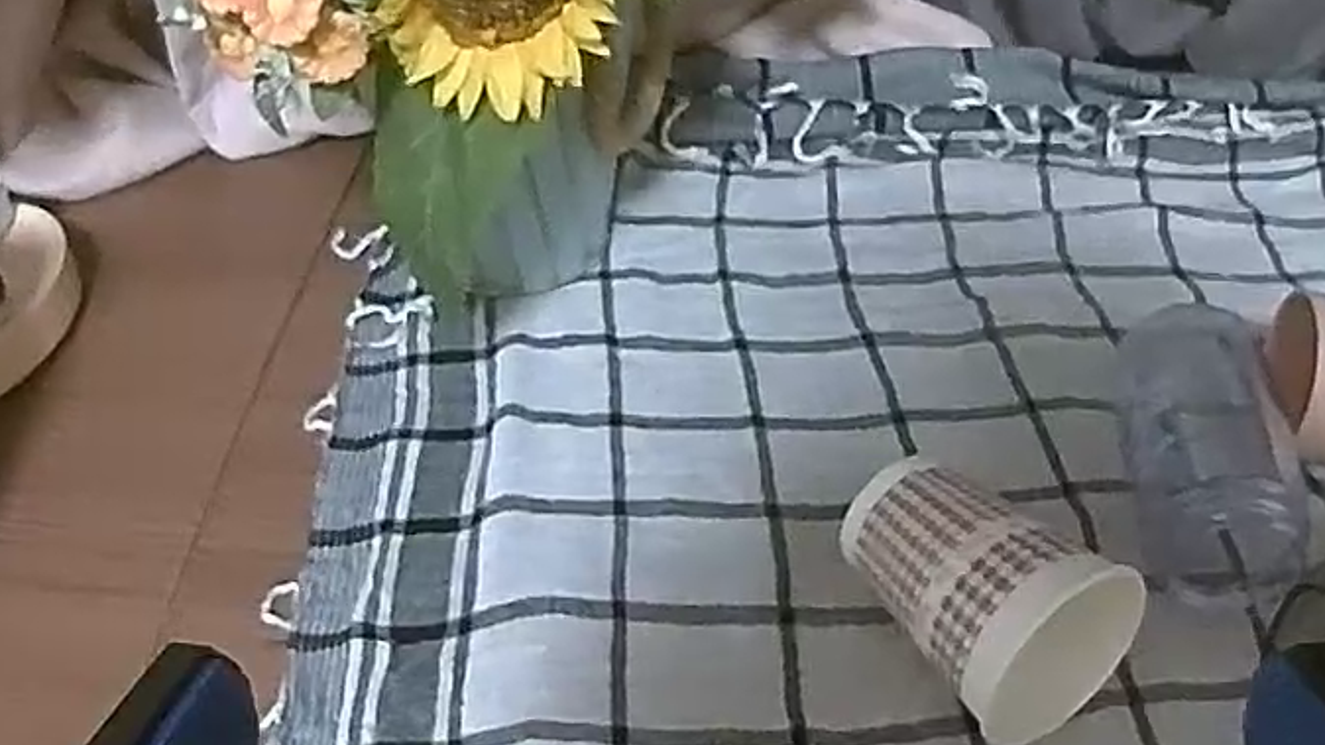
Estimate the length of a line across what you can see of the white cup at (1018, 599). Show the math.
Real span ≈ 10.6 cm
Edges: (907, 457), (1092, 694)
Span in pixels = √((1092 − 907)² + (694 − 457)²) = 301 px
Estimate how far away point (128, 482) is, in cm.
48.7
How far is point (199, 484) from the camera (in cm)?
48.9
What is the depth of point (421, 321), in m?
0.573
